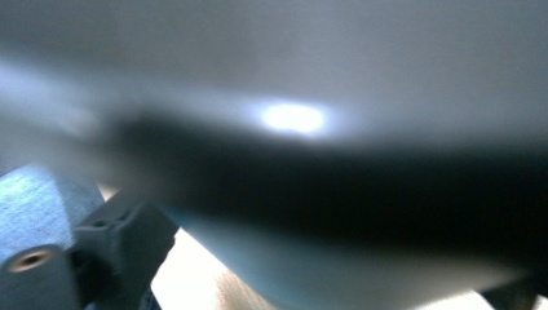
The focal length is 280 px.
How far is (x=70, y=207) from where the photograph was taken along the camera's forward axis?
0.266m

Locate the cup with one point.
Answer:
(310,160)

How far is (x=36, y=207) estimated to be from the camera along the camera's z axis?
0.262 m
